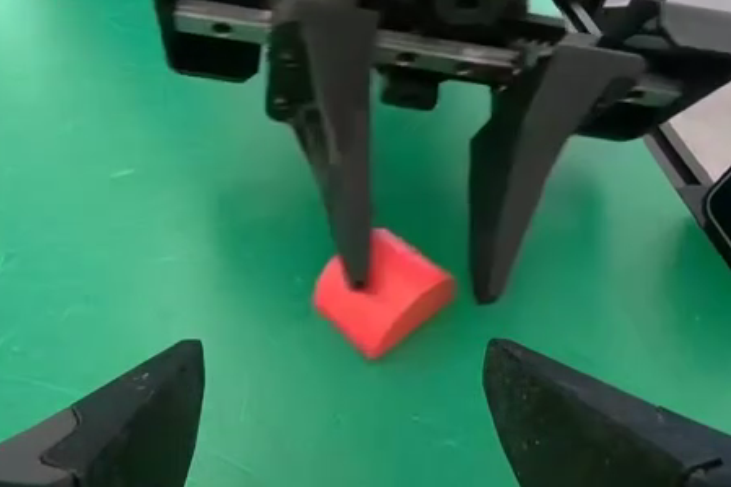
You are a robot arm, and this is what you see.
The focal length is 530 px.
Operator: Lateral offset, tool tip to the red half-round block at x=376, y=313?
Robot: Close to 1.4 cm right.
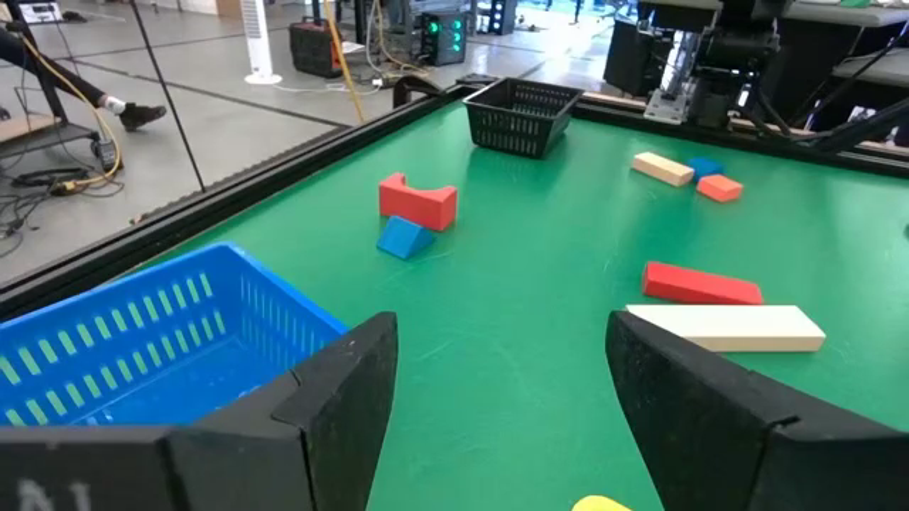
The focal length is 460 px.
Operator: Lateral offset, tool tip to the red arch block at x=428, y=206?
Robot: Close to 3.6 cm left.
